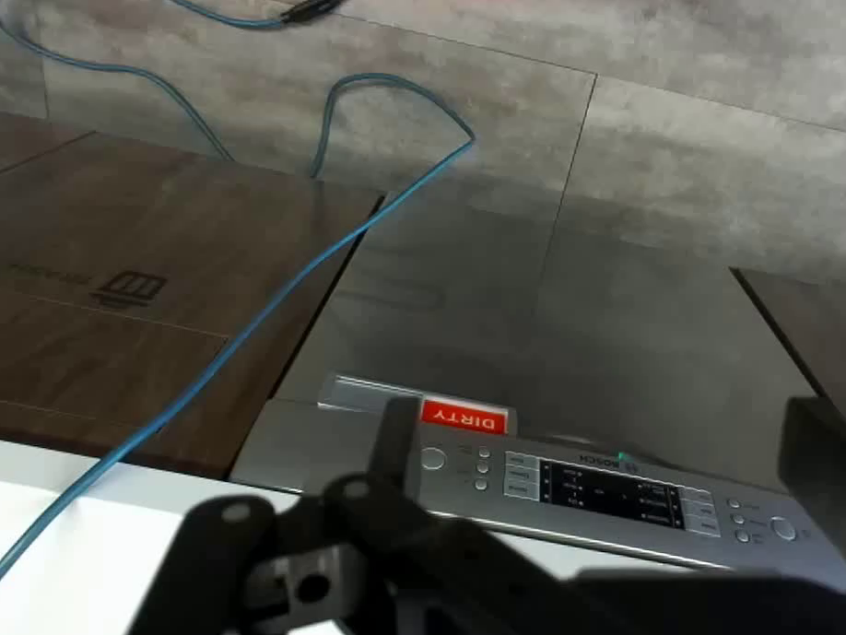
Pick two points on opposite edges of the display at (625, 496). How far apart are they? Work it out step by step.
Real size: about 11.1 cm
Edge pixels: (542, 480), (680, 507)
Size in the image = sqrt((680 - 542)^2 + (507 - 480)^2) = 141 px
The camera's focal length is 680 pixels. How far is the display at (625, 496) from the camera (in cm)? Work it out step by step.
Distance from the camera = focal length * real size / size in the image = 680 * 11.1 / 141 = 53.5 cm
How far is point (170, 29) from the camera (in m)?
1.020
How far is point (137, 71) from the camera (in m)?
1.052
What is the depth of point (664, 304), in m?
0.897
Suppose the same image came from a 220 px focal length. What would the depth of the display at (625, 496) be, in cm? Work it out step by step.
Distance from the camera = focal length * real size / size in the image = 220 * 11.1 / 141 = 17.3 cm
